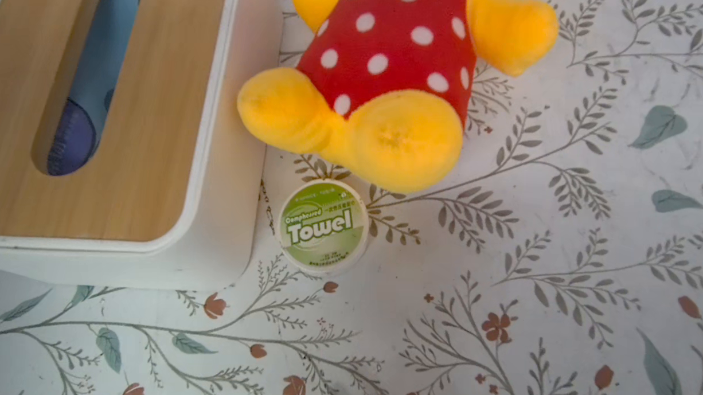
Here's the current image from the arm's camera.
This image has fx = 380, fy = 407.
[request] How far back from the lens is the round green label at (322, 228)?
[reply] 18.9 cm
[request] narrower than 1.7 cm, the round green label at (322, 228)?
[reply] No
